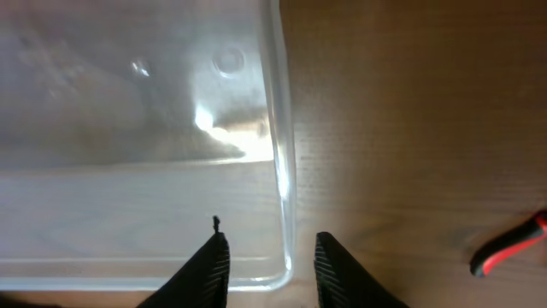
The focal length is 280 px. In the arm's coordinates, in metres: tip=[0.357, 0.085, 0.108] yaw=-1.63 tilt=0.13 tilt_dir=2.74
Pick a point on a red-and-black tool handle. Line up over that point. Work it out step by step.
Red-and-black tool handle: at (511, 246)
Spot straight below the gripper: (279, 112)
Error right in the image: about 0.207 m
Error up in the image: about -0.116 m
Image right, in the arm's axes = (cos(yaw), sin(yaw)) = (cos(-1.63), sin(-1.63)) = (-0.059, -0.998)
Image up, in the arm's axes = (-sin(yaw), cos(yaw)) = (0.998, -0.059)
Move = error right * image right + error up * image up = 0.207 * (-0.059, -0.998) + (-0.116) * (0.998, -0.059) = (-0.128, -0.200) m
Target = tip + move = (0.357, 0.085) + (-0.128, -0.200) = (0.229, -0.115) m
Distance to move = sqrt((-0.128)^2 + (-0.200)^2) = 0.237 m
Lined up already (within 0.02 m)? 0.237 >= 0.02, so no
